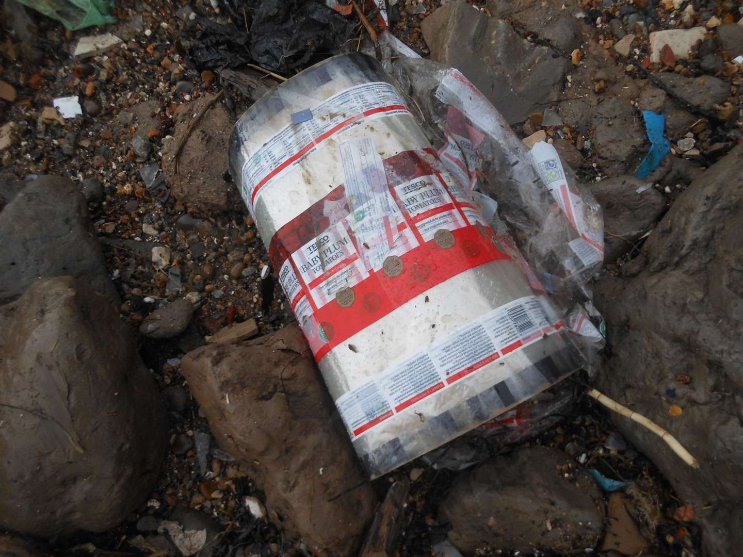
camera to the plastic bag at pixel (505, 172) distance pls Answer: Around 71.9 centimetres.
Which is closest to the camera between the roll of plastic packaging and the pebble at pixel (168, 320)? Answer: The roll of plastic packaging.
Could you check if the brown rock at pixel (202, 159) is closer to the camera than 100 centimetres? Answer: Yes.
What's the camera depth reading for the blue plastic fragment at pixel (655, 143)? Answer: Around 72.0 centimetres.
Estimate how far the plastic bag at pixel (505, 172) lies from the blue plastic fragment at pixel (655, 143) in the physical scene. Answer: Around 16.4 centimetres.
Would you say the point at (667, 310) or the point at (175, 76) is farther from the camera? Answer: The point at (175, 76).
